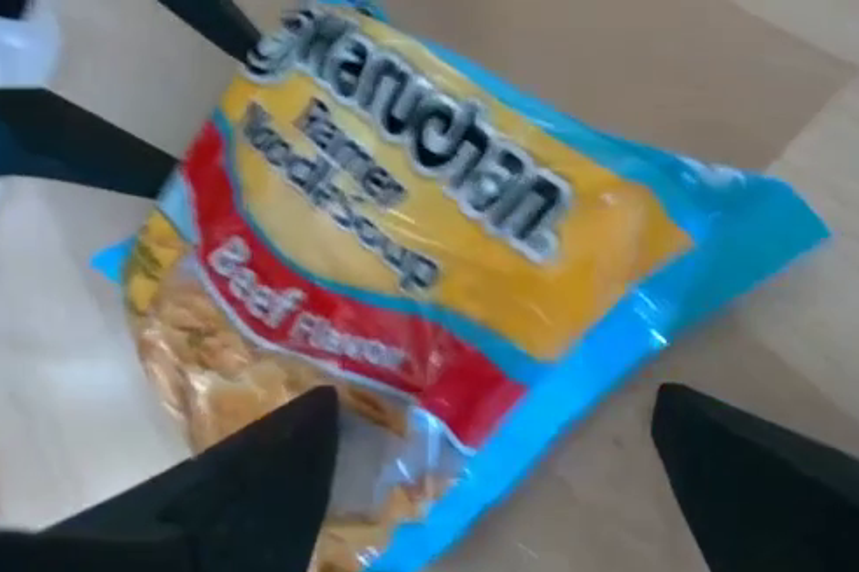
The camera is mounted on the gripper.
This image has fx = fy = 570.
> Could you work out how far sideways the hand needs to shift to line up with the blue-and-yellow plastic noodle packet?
0.7 inches left, more or less.
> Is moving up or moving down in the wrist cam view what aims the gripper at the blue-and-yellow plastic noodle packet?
Up from the camera's view.
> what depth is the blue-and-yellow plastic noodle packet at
The blue-and-yellow plastic noodle packet sits about 3.7 inches away.
